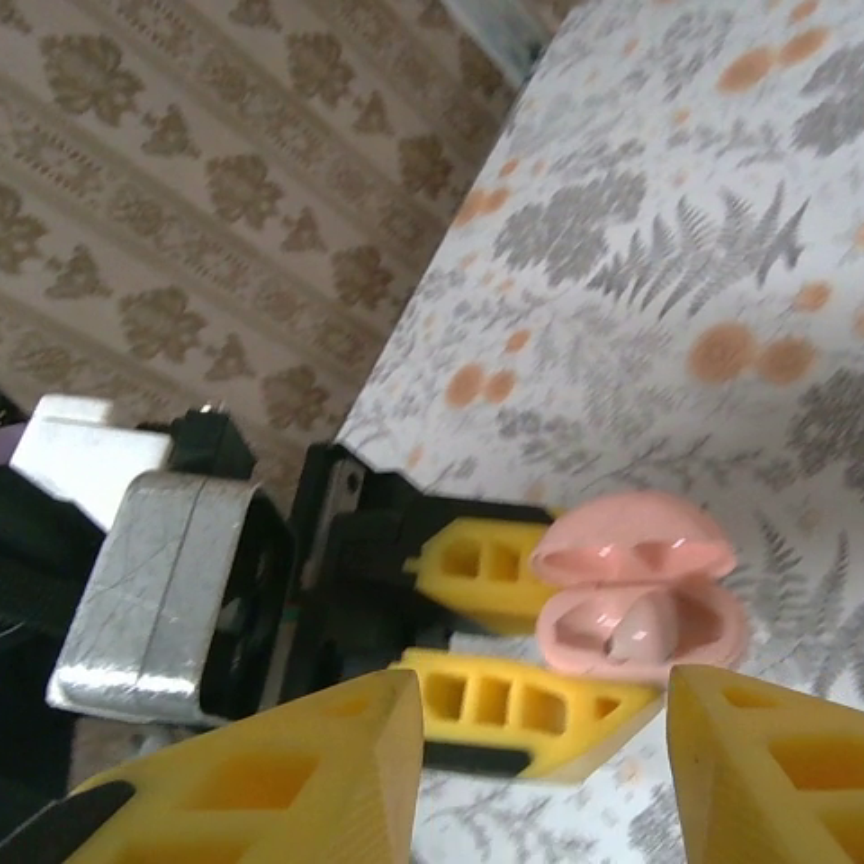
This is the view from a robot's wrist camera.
If the goal is to get the table cover at (769, 269) farther from the photo's vertical midline, should I tap its right or left side?
left
To get the pink case at (636, 558) more centred, should the arm rotate the camera a bit left?
no
